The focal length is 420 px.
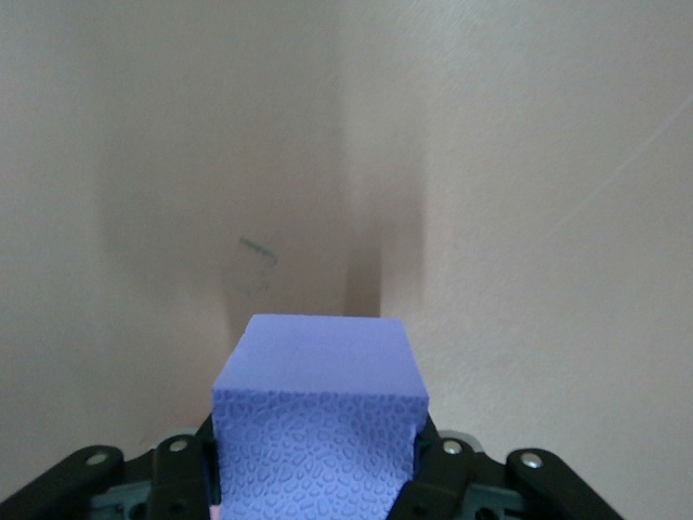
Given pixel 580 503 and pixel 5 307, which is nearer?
pixel 580 503

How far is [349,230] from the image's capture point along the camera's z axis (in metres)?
0.19

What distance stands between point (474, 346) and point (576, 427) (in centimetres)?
6.8

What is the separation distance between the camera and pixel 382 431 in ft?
0.37

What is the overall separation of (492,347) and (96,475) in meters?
0.16

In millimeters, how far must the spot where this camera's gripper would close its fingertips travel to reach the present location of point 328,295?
59

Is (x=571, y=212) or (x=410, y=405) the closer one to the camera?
(x=410, y=405)

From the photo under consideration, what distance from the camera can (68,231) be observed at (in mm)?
197

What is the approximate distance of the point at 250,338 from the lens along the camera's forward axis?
0.450 feet

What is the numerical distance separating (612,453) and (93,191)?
28.2 centimetres

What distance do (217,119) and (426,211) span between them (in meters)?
0.10

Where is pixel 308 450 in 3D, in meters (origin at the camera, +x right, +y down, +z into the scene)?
(-0.011, 0.050, 0.112)

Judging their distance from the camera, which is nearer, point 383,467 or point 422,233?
point 383,467

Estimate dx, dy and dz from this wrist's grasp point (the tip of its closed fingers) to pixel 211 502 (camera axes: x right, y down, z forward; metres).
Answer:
(-0.028, 0.004, -0.049)

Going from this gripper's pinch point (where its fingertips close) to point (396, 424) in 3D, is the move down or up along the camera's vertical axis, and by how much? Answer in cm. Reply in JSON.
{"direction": "up", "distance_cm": 1.9}

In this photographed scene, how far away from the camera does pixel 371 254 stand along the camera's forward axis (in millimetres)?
194

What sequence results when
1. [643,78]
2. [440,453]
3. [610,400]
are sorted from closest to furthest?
[440,453] < [643,78] < [610,400]

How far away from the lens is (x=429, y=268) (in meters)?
0.19

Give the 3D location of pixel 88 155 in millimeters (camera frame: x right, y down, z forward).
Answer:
(-119, -50, 190)

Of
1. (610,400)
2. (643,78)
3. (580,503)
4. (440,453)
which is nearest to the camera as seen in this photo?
(580,503)

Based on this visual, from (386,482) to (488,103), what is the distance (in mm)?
153

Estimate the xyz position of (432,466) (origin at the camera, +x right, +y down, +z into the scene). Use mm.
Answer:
(21, 50, 104)

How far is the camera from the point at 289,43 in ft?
0.58

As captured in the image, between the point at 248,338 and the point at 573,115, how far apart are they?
0.533ft

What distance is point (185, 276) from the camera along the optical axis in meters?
0.20

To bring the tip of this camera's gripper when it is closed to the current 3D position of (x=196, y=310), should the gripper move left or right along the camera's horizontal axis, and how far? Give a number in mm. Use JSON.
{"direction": "left", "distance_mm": 63}

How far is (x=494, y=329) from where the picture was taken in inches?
7.81
